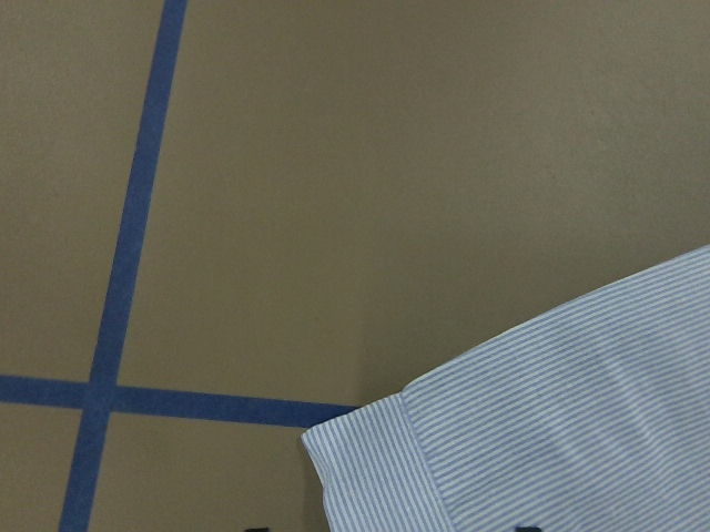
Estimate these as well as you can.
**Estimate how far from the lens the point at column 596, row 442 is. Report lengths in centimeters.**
21.0 cm

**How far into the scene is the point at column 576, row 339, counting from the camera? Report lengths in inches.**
8.8 in

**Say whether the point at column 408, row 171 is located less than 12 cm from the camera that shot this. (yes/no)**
no

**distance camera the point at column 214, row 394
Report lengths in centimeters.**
19.8 cm

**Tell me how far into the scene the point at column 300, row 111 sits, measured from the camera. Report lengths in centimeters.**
23.1 cm

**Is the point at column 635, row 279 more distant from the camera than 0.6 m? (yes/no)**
no

